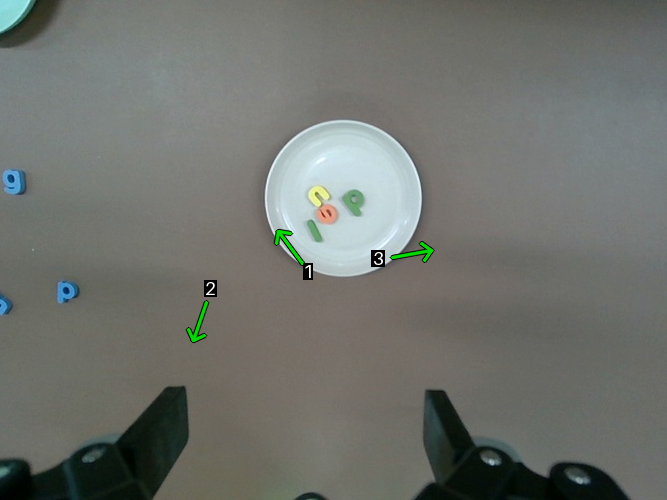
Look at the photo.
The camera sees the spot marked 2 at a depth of 59.7 centimeters.
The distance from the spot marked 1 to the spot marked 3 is 20.5 centimeters.
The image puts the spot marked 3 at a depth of 54.5 centimeters.
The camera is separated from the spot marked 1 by 52.8 centimeters.
